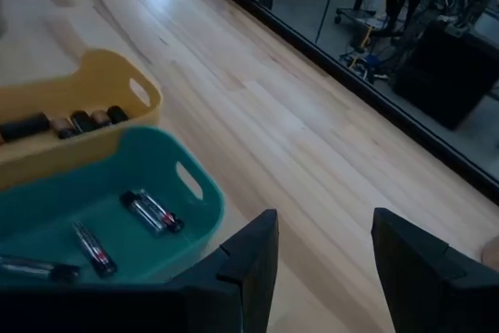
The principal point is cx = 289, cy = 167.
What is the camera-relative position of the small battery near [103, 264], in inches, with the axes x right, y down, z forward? [-4.8, 2.4, 7.7]
